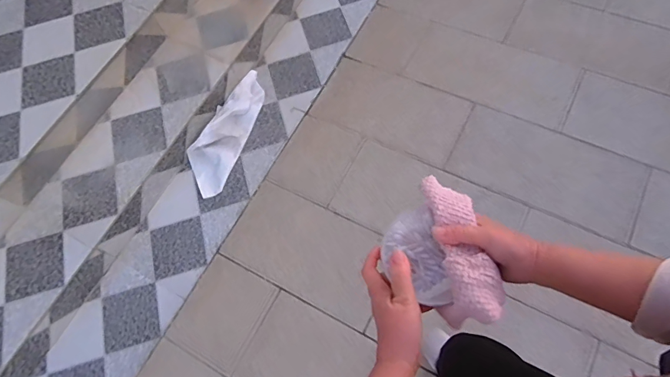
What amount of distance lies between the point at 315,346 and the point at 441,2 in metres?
1.398

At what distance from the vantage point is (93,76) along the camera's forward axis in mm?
1349

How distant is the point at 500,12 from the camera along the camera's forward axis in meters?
1.602

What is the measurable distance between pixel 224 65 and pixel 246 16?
9.14 inches

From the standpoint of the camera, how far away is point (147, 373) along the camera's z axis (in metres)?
1.211

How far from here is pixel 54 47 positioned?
1.398m

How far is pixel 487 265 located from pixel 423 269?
72 mm

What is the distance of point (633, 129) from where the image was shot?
4.406ft

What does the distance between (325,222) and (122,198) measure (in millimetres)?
655

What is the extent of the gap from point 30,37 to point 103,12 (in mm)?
265

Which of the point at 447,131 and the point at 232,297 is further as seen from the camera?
the point at 447,131

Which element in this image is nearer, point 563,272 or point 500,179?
point 563,272

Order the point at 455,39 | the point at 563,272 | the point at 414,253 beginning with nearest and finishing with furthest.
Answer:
the point at 563,272 → the point at 414,253 → the point at 455,39

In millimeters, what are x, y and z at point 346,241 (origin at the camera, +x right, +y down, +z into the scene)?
(37, 172, 1316)

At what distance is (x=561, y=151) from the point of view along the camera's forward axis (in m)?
1.352

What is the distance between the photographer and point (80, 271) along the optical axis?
4.095 ft

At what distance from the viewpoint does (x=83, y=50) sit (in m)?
1.378

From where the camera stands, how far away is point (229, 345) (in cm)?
121.5

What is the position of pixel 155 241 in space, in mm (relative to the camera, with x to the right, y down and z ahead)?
(-606, 180, 1370)

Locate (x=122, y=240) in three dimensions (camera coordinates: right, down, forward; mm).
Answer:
(-709, 172, 1358)

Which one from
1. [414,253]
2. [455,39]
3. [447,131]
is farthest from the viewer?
[455,39]

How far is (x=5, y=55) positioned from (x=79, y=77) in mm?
312
